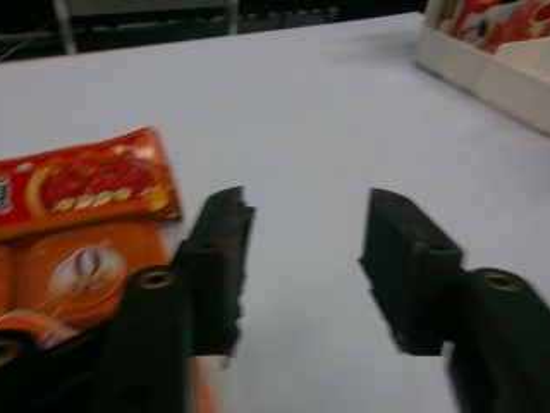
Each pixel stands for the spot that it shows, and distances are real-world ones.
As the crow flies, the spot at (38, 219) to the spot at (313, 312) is 17.2 cm.
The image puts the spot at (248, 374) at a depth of 18.2 cm.
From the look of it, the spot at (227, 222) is 8.6 cm from the camera.
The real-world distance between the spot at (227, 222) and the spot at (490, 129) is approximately 41.1 cm.
